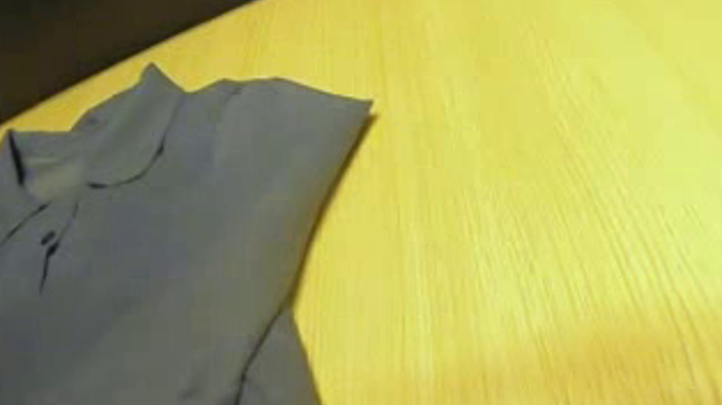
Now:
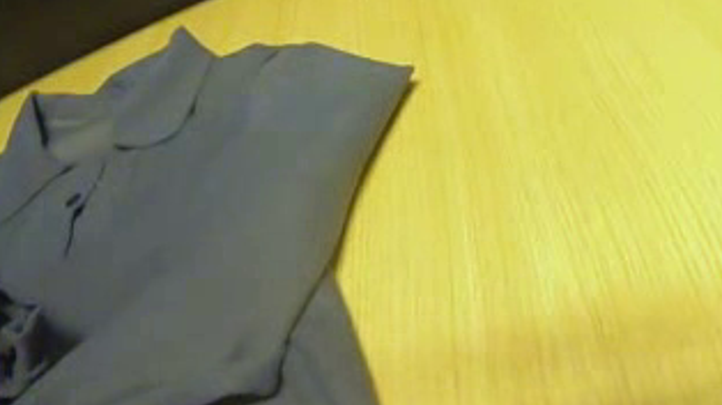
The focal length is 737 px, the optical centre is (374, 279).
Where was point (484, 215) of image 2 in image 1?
[436, 248]
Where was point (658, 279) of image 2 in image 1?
[605, 310]
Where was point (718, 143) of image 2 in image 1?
[669, 170]
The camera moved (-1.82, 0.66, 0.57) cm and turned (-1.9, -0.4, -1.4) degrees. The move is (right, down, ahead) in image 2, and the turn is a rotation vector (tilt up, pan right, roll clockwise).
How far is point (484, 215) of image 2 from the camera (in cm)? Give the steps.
Same point in image 1: (436, 248)
Lens distortion: too large to triangulate
Estimated depth ≈ 32.7 cm
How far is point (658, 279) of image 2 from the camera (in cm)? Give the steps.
Same point in image 1: (605, 310)
Lens distortion: too large to triangulate
Estimated depth ≈ 26.5 cm
